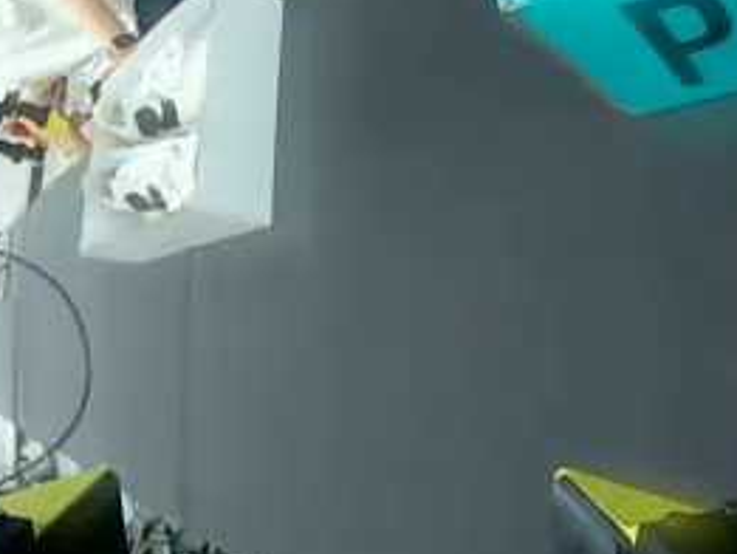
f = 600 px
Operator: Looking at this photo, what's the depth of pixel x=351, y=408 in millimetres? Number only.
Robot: 527
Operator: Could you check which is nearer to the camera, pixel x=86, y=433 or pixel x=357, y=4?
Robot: pixel x=357, y=4
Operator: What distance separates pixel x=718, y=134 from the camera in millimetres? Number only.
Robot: 316
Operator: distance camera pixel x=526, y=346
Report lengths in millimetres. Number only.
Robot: 407
